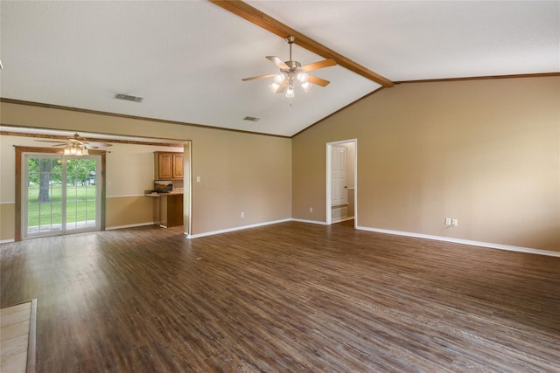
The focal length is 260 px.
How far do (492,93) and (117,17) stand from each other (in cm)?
581

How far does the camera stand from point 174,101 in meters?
4.70

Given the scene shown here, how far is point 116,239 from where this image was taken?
578cm

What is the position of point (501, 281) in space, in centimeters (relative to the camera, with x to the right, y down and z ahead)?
(279, 120, 325)

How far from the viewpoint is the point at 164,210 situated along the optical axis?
24.0ft

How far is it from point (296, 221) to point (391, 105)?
3.99m

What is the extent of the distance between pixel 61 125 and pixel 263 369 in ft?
15.7

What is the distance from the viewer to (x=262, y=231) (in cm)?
643

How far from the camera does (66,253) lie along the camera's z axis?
4.73m

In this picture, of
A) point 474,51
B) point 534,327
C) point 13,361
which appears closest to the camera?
point 13,361

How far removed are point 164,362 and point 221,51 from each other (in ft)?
11.6

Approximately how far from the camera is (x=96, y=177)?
22.6ft

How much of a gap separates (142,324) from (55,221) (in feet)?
19.1

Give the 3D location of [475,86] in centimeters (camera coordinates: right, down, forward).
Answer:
(362, -184, 479)

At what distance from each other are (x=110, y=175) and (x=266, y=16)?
245 inches

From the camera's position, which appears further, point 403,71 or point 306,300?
point 403,71

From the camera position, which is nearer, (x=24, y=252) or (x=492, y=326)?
(x=492, y=326)

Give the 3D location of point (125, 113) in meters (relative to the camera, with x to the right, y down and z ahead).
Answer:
(-2.84, -1.35, 4.76)

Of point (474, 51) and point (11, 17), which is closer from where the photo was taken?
point (11, 17)

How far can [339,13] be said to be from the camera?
113 inches

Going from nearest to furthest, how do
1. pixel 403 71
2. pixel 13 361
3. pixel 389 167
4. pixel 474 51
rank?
pixel 13 361 → pixel 474 51 → pixel 403 71 → pixel 389 167

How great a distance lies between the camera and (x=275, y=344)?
2.10 m

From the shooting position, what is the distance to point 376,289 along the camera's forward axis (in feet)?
10.1
